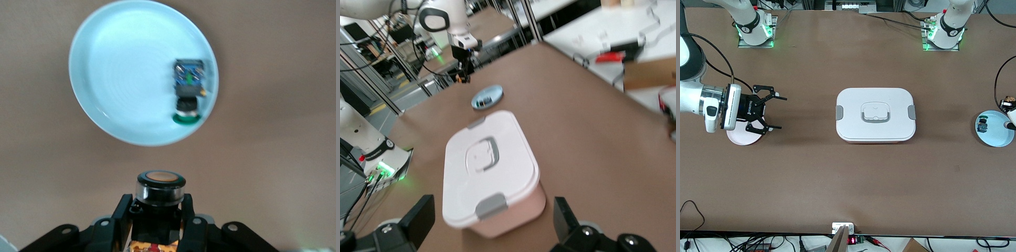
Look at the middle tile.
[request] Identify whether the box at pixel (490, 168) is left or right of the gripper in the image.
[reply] left
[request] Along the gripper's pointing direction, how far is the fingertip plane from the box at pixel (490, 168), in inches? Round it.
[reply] 12 inches
